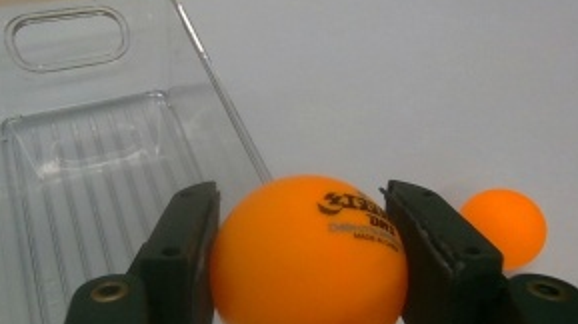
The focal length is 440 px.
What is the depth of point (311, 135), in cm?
26.1
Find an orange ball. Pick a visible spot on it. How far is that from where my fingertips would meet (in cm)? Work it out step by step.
Where the fingertips would meet: at (297, 219), depth ≈ 11.4 cm
Orange ball: at (505, 215), depth ≈ 20.3 cm
Forward = object depth − fingertip depth = 20.3 − 11.4 = 8.9 cm
Right of the fingertips ≈ 10.5 cm
Down from the fingertips ≈ 0.4 cm
Total distance = √(forward² + right² + down²) = √(8.9² + 10.5² + 0.4²) = 13.8 cm
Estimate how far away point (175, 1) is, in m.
0.196
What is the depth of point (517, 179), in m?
0.264
